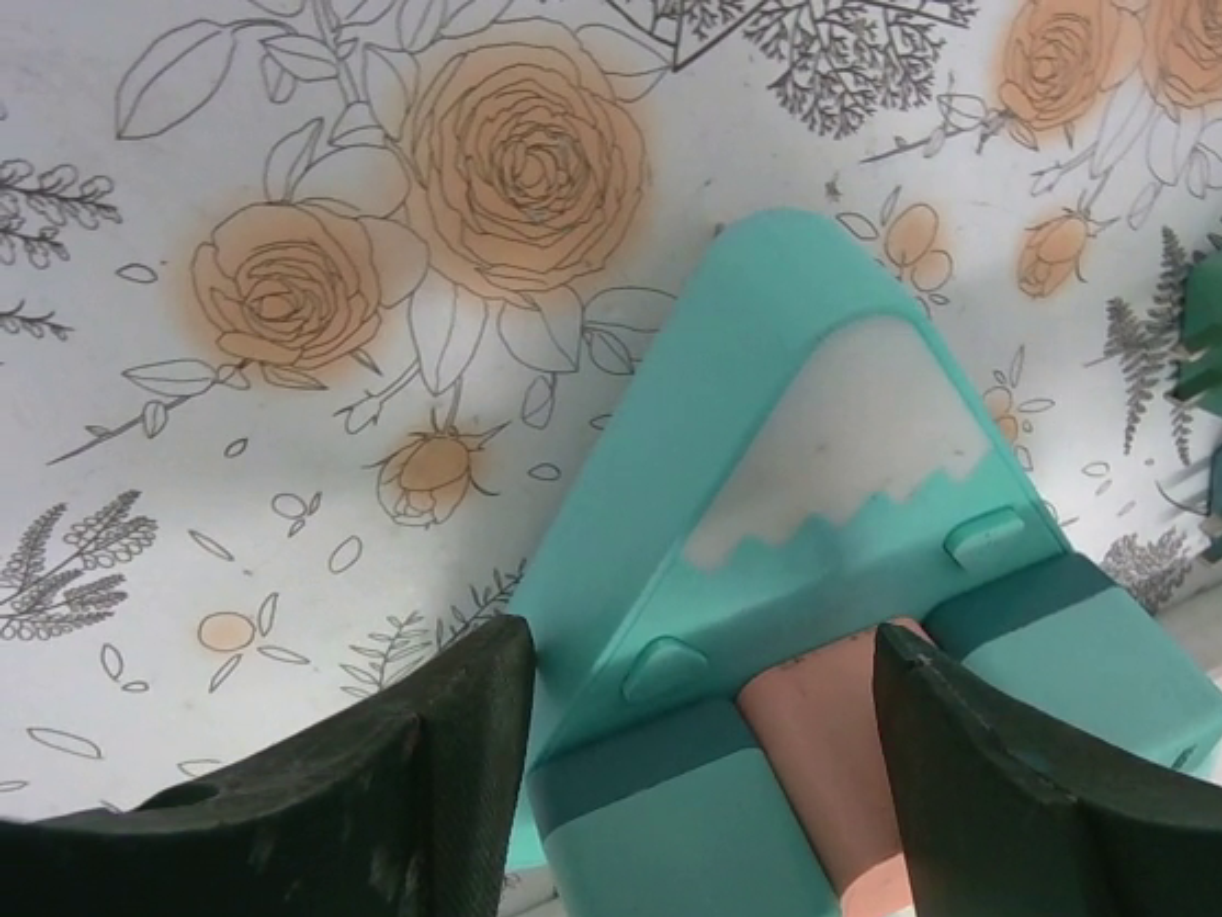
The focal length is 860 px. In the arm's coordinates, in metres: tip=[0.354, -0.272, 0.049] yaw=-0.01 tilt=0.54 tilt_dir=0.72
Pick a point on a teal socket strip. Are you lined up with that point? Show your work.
Teal socket strip: at (681, 867)
Where the gripper would land: (700, 636)
Error right in the picture ≈ -0.015 m
Error up in the picture ≈ -0.024 m
Picture right, in the arm's axes = (cos(yaw), sin(yaw)) = (cos(-0.01), sin(-0.01)) = (1.000, -0.010)
Picture up, in the arm's axes = (-sin(yaw), cos(yaw)) = (0.010, 1.000)
Move = error right · picture right + error up · picture up = -0.015 · (1.000, -0.010) + (-0.024) · (0.010, 1.000) = (-0.015, -0.024) m
Goal = tip + move = (0.354, -0.272) + (-0.015, -0.024) = (0.339, -0.296) m
Distance to move = √((-0.015)² + (-0.024)²) = 0.028 m
Lined up (within 0.02 m)? 0.028 ≥ 0.02, so no
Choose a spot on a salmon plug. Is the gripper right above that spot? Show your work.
Salmon plug: at (852, 760)
Where the gripper would land: (700, 636)
Error right in the picture ≈ 0.018 m
Error up in the picture ≈ -0.017 m
Picture right, in the arm's axes = (cos(yaw), sin(yaw)) = (cos(-0.01), sin(-0.01)) = (1.000, -0.010)
Picture up, in the arm's axes = (-sin(yaw), cos(yaw)) = (0.010, 1.000)
Move = error right · picture right + error up · picture up = 0.018 · (1.000, -0.010) + (-0.017) · (0.010, 1.000) = (0.018, -0.017) m
Goal = tip + move = (0.354, -0.272) + (0.018, -0.017) = (0.372, -0.289) m
Distance to move = √(0.018² + (-0.017)²) = 0.025 m
Lined up (within 0.02 m)? 0.025 ≥ 0.02, so no
